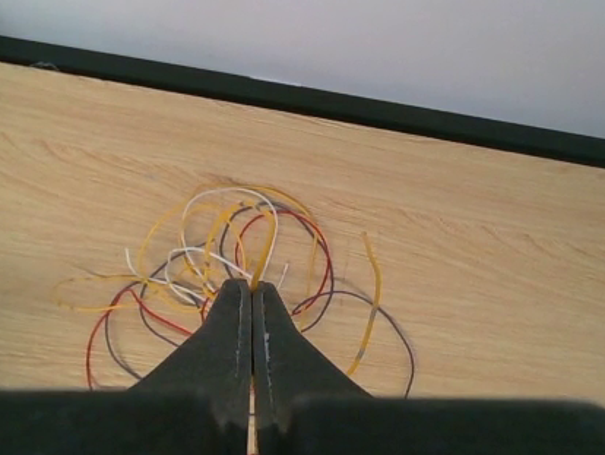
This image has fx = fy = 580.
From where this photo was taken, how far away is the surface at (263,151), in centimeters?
roughly 48.7 centimeters

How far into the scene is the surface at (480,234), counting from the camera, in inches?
roughly 19.0 inches

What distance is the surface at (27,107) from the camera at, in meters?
roughly 0.478 meters

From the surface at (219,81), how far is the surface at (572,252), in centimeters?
roughly 34.1 centimeters

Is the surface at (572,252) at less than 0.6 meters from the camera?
yes

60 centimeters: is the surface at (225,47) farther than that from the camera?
no

